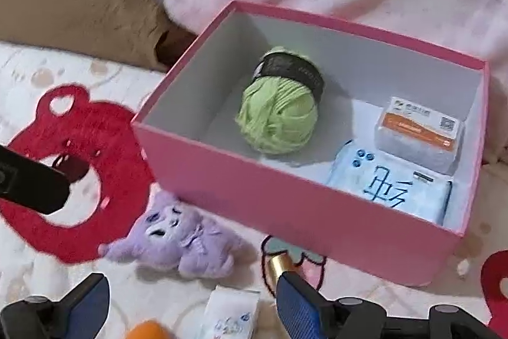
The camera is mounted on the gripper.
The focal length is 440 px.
**Planning a pinch grasp: is the green yarn ball narrower than the 0.04 m finger gap?**
no

**Compute the depth of the purple plush toy in camera coordinates.**
roughly 0.384 m

**what is distance between the box @ x=201, y=159 and the green yarn ball @ x=276, y=119**
roughly 0.099 m

